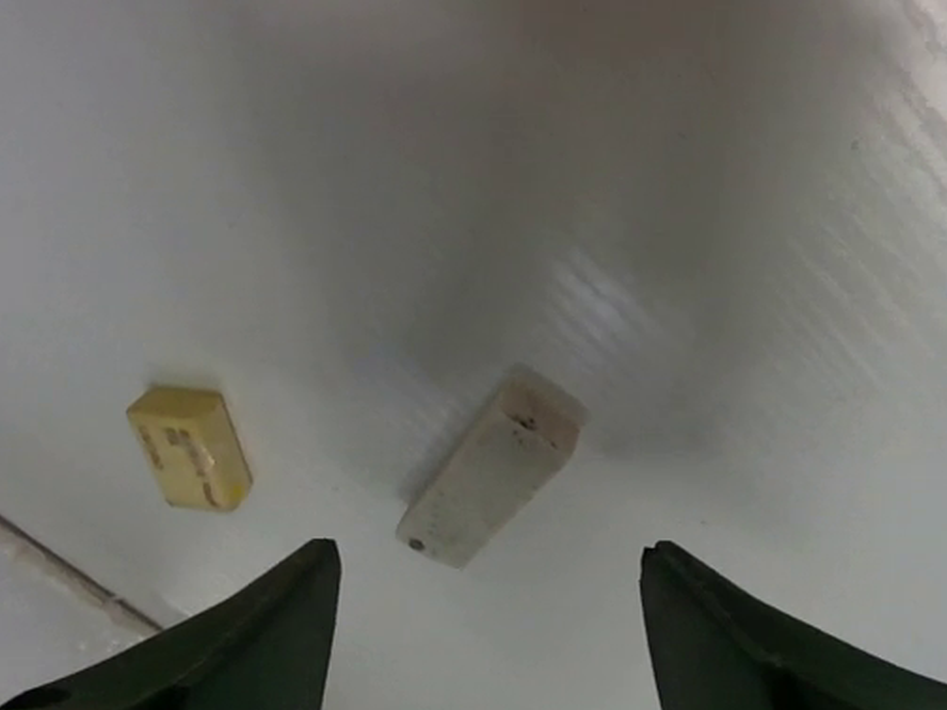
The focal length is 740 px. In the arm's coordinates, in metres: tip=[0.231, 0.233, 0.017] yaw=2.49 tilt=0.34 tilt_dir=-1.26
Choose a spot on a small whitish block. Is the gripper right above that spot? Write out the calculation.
Small whitish block: pixel (520, 441)
Where the gripper would land: (519, 473)
Error right in the image ≈ 0.000 m
Error up in the image ≈ 0.009 m
Image right, in the arm's axes = (cos(yaw), sin(yaw)) = (cos(2.49), sin(2.49)) = (-0.795, 0.606)
Image up, in the arm's axes = (-sin(yaw), cos(yaw)) = (-0.606, -0.795)
Move = error right * image right + error up * image up = 0.000 * (-0.795, 0.606) + 0.009 * (-0.606, -0.795) = (-0.005, -0.007) m
Goal = tip + move = (0.231, 0.233) + (-0.005, -0.007) = (0.226, 0.226) m
Length of the move = sqrt((-0.005)^2 + (-0.007)^2) = 0.009 m
Lined up (within 0.02 m)? 0.009 < 0.02, so yes
